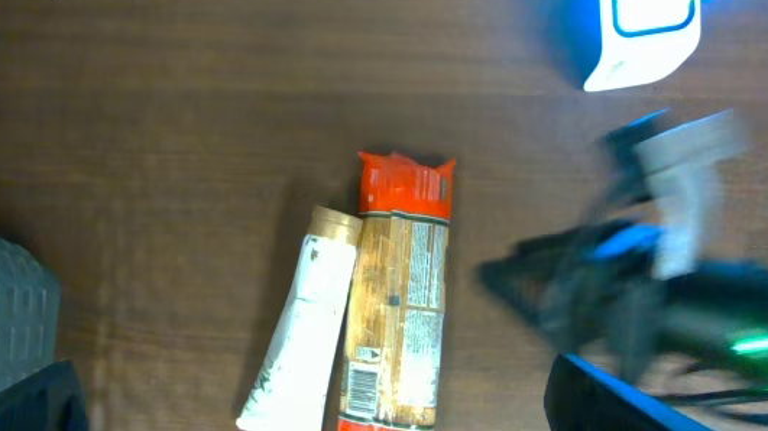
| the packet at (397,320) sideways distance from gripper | Right: 7 centimeters |
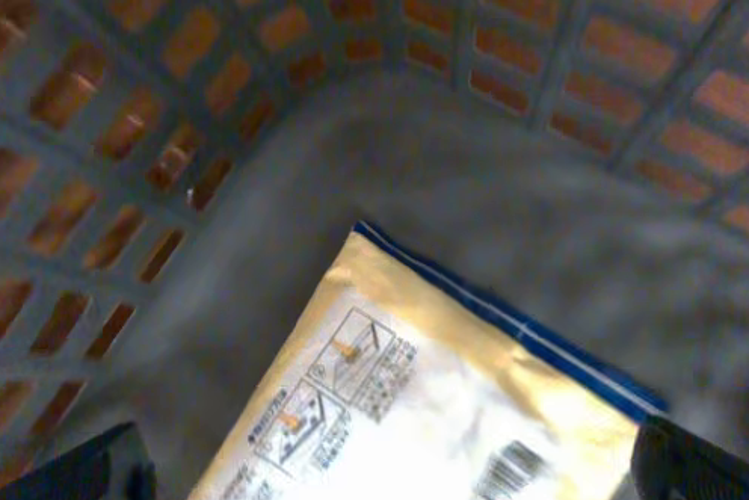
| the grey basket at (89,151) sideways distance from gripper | Left: 9 centimeters |
